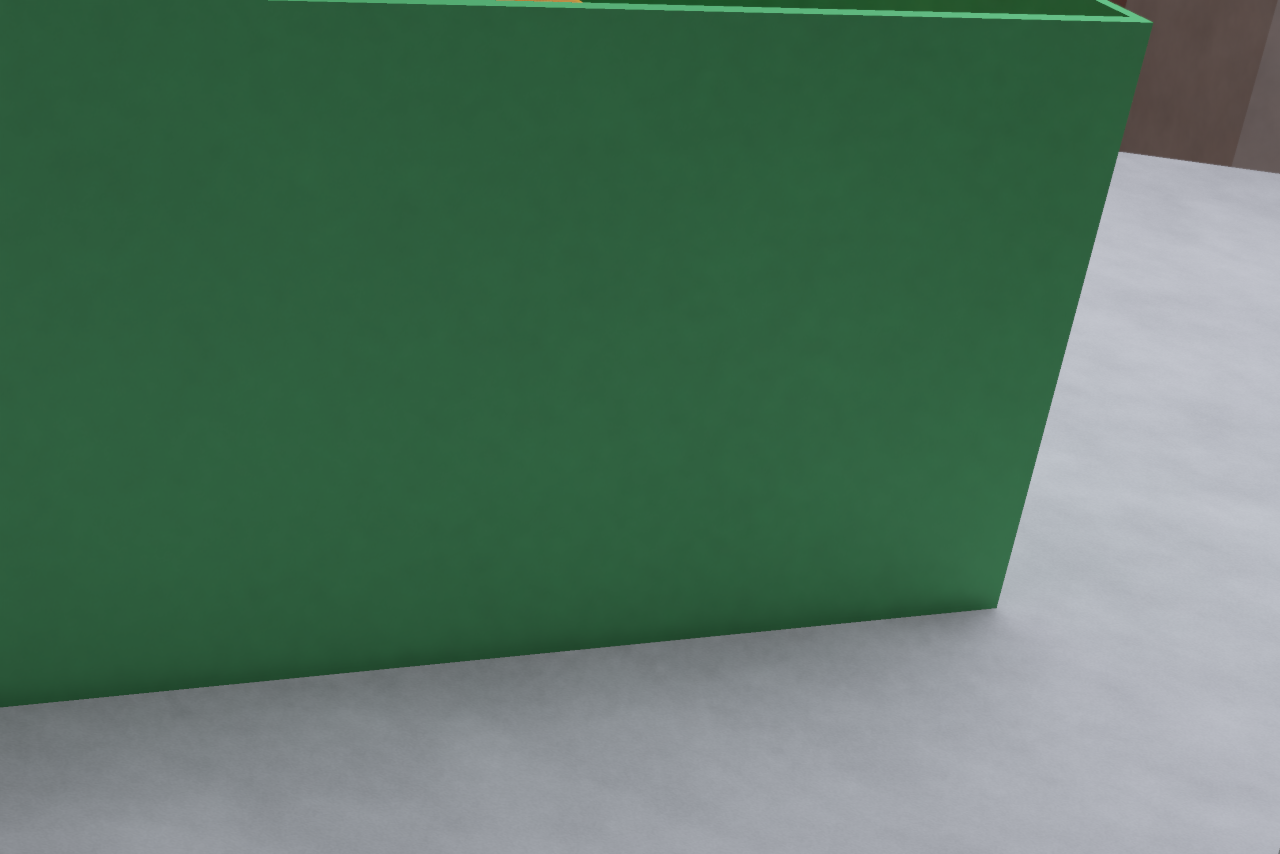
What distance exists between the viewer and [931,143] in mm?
1011

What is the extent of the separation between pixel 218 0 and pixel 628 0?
35.7 centimetres

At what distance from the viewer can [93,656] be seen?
91.8 cm

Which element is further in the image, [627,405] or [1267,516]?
[1267,516]

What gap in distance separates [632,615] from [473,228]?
0.13 metres

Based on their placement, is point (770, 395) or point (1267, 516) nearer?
point (770, 395)

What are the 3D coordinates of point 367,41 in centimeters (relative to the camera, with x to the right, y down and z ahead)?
(-6.1, -8.7, 89.3)

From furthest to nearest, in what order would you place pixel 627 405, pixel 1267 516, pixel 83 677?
pixel 1267 516 > pixel 627 405 > pixel 83 677

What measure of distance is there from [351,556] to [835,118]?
0.536 feet

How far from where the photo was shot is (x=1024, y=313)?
3.470 ft

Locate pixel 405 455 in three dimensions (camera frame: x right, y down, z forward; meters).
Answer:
(-0.056, 0.007, 0.949)

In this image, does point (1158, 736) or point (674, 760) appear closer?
point (674, 760)

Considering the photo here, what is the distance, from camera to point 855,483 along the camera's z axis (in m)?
1.04

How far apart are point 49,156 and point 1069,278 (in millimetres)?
319

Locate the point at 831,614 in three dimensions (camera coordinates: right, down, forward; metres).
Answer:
(0.051, 0.050, 1.060)

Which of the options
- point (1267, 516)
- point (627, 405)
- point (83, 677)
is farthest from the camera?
point (1267, 516)

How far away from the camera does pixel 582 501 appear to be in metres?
0.99

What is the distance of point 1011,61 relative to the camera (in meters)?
1.02

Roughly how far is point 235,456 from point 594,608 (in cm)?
12.7

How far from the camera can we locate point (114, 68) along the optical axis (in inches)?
33.70

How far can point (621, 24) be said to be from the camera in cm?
93.5

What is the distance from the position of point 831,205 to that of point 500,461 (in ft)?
0.36

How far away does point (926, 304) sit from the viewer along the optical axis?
3.393 feet
